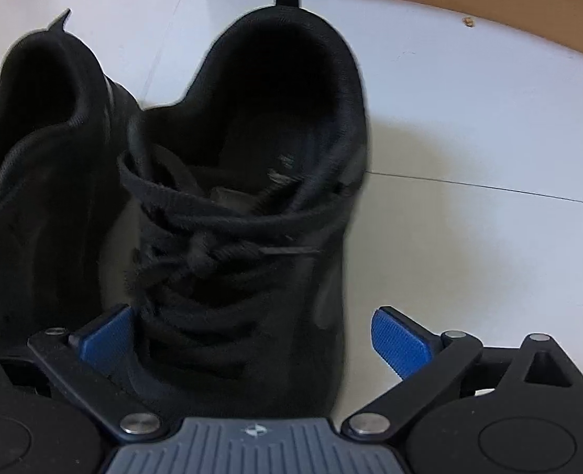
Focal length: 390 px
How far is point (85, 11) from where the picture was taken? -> 33.7 cm
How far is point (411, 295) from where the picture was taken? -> 23.7 cm
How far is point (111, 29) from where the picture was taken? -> 32.2 cm
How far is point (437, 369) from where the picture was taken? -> 7.7 cm
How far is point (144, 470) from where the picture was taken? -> 4.7 cm
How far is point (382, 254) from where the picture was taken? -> 24.7 cm
